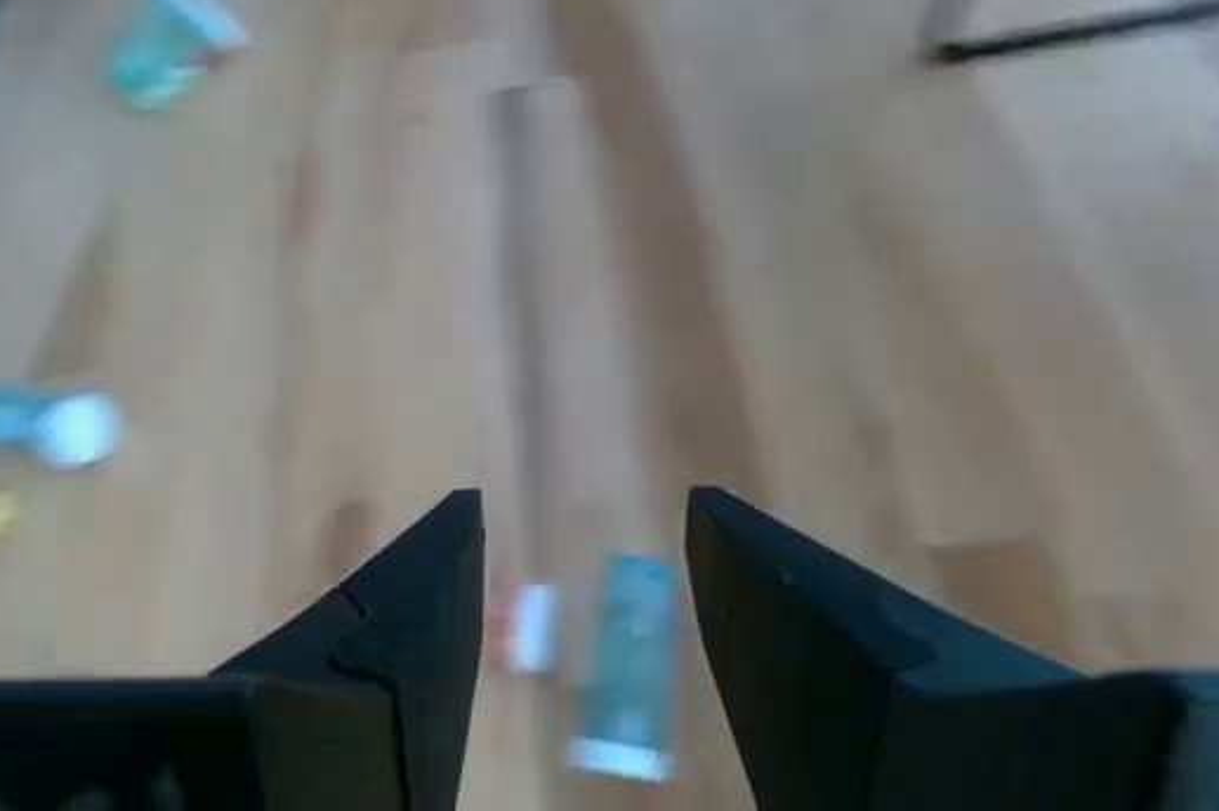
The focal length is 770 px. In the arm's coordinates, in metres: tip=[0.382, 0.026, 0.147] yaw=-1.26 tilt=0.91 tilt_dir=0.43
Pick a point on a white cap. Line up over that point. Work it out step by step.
White cap: pixel (76, 430)
Where the gripper would land: (635, 692)
Gap right in the picture ≈ -0.211 m
Gap up in the picture ≈ 0.099 m
Picture right, in the arm's axes = (cos(yaw), sin(yaw)) = (cos(-1.26), sin(-1.26)) = (0.306, -0.952)
Picture up, in the arm's axes = (-sin(yaw), cos(yaw)) = (0.952, 0.306)
Move = gap right × picture right + gap up × picture up = -0.211 × (0.306, -0.952) + 0.099 × (0.952, 0.306) = (0.030, 0.231) m
Target = tip + move = (0.382, 0.026) + (0.030, 0.231) = (0.412, 0.257) m
Length of the move = √(0.030² + 0.231²) = 0.233 m
Lined up before moving (within 0.02 m)? 0.233 ≥ 0.02, so no
